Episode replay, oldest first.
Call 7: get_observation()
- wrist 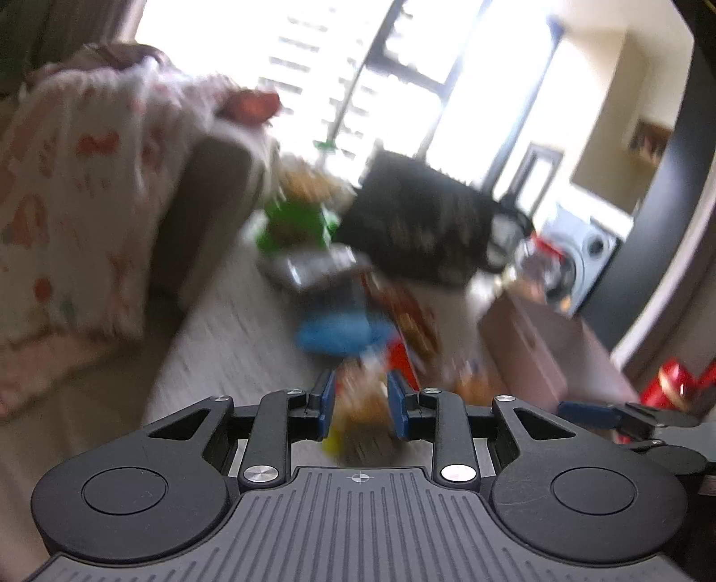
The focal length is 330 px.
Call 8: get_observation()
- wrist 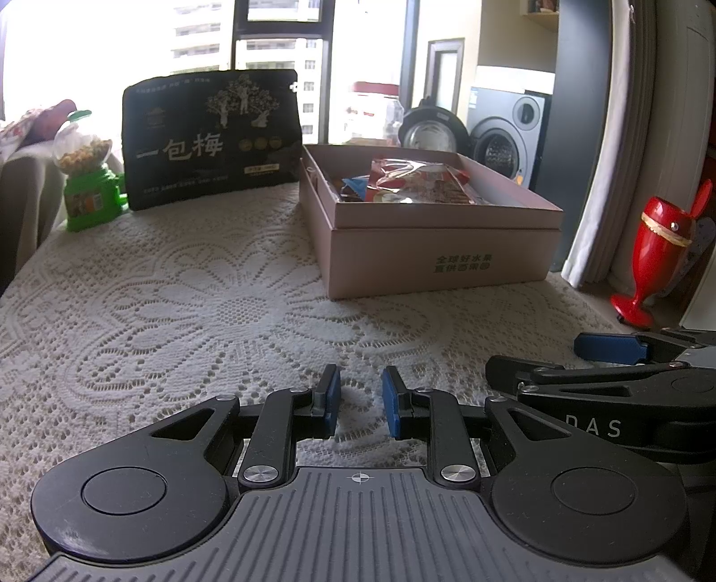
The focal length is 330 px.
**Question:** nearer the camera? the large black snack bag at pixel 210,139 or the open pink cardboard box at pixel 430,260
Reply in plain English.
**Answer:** That's the open pink cardboard box.

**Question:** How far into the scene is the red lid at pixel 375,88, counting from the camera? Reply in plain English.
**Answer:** The camera is 0.376 m from the red lid at pixel 375,88.

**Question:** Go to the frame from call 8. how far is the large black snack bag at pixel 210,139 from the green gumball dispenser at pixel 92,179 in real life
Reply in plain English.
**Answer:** Roughly 0.162 m.

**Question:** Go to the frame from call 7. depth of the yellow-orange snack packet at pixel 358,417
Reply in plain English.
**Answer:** It's about 0.215 m away.

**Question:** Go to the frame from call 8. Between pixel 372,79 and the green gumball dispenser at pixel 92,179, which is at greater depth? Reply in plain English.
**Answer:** Pixel 372,79 is further.

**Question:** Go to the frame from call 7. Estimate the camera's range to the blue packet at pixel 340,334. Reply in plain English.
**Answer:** Close to 0.272 m.

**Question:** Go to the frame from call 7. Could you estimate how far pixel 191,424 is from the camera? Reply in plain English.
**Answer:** 0.080 m from the camera.

